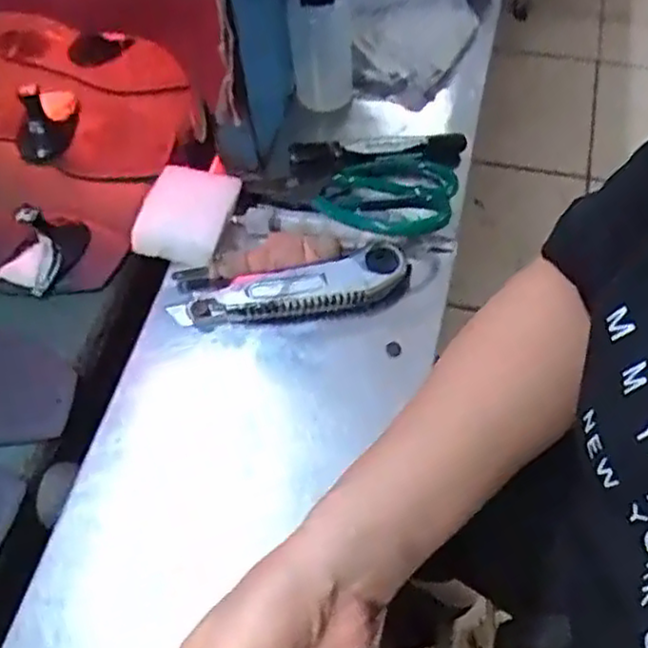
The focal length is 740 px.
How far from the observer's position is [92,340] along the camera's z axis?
0.524m

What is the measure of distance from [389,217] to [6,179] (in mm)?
340

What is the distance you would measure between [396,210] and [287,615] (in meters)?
0.295

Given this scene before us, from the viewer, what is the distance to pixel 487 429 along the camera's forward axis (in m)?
0.371

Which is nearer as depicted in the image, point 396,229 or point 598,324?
point 598,324

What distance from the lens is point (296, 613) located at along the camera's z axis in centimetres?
31.2

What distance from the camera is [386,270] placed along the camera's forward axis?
0.494 metres

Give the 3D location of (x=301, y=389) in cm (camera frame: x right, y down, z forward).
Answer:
(-1.5, 4.3, 48.6)

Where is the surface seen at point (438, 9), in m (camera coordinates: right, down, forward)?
(0.092, -0.253, 0.588)

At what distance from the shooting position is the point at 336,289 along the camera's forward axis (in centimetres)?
49.1

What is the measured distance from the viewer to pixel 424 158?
553 millimetres

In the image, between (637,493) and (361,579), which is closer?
(637,493)

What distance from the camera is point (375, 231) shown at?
0.509 metres

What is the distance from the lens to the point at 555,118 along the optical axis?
1.615 meters

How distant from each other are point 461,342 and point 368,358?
10.6 centimetres

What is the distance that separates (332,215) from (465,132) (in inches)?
5.75

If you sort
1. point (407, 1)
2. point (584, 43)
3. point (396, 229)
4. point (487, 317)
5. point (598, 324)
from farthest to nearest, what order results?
point (584, 43), point (407, 1), point (396, 229), point (487, 317), point (598, 324)

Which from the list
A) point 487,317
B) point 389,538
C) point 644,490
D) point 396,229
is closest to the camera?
point 644,490

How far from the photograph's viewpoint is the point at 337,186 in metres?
0.542

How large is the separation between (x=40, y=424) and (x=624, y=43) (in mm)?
1630

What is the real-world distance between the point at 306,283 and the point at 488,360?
154mm

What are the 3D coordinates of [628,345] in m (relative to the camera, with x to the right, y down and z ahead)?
(0.121, 0.009, 0.291)

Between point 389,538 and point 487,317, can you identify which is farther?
point 487,317
